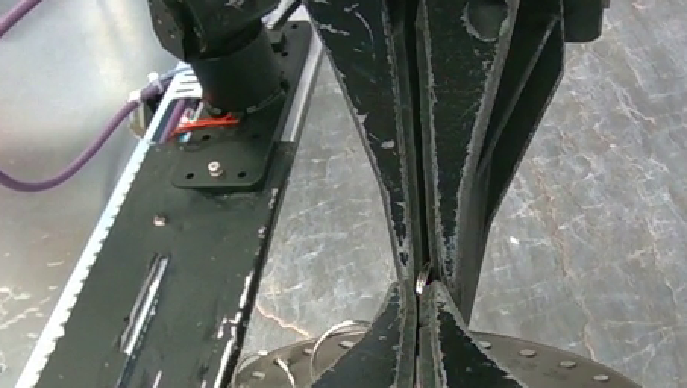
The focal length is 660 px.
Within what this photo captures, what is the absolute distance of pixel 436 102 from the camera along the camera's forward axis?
128 mm

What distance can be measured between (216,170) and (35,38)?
319mm

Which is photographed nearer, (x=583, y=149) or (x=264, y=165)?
(x=583, y=149)

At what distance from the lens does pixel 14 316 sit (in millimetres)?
448

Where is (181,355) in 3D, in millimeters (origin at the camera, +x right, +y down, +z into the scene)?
(-95, 96, 401)

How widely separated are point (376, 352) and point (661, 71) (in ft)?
1.511

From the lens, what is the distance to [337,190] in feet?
1.529

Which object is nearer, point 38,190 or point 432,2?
point 432,2

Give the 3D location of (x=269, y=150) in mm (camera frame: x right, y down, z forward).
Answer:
(-53, -31, 495)

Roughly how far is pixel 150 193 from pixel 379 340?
0.419 m

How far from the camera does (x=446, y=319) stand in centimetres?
11.5

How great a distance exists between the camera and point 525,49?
5.98 inches

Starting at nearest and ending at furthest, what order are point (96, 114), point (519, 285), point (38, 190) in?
point (519, 285)
point (38, 190)
point (96, 114)

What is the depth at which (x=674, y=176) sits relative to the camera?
0.408m

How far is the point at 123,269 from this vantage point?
455 millimetres

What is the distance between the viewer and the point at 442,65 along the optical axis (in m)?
0.124

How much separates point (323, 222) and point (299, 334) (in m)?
0.086

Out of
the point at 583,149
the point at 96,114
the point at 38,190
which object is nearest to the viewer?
the point at 583,149

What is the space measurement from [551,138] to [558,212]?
0.226 ft

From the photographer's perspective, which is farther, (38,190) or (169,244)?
(38,190)

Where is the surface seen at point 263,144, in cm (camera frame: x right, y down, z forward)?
(-5.8, -3.6, 49.9)

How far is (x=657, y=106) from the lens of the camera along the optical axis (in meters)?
0.454

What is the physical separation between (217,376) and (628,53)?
1.261 ft
